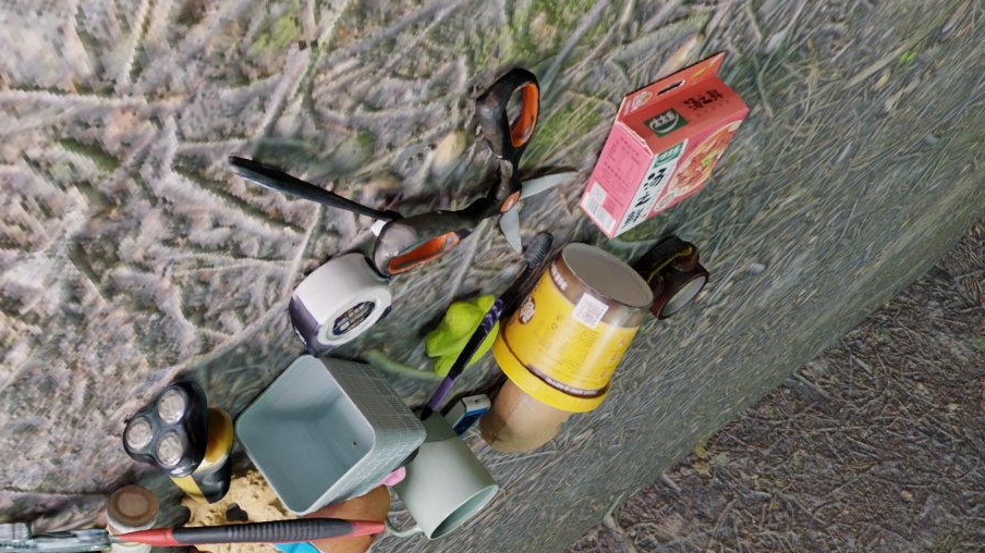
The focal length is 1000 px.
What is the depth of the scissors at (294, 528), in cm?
84.9
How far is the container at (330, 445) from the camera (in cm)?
76.0
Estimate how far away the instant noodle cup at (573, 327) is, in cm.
89.9
